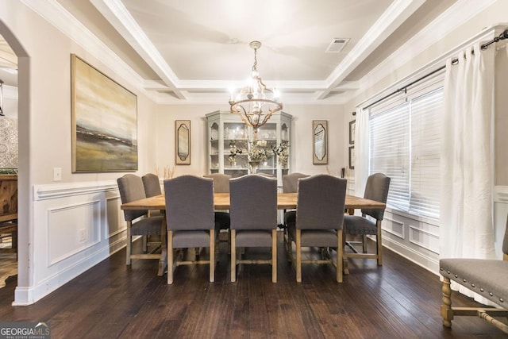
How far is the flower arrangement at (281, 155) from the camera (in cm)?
328.5
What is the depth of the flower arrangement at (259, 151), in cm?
302.9
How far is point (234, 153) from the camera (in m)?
3.400
